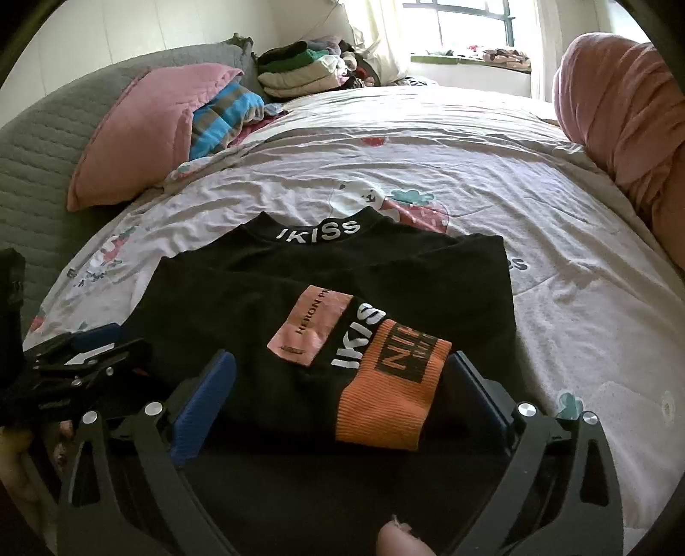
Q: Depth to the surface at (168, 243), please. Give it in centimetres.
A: 35.5 cm.
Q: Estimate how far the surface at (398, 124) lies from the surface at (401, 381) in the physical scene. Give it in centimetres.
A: 63.1 cm.
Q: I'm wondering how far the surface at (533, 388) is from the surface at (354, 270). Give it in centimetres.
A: 17.8 cm.
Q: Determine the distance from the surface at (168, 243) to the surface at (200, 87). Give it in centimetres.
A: 60.6 cm.
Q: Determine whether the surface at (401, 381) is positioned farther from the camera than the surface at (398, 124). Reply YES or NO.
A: NO.
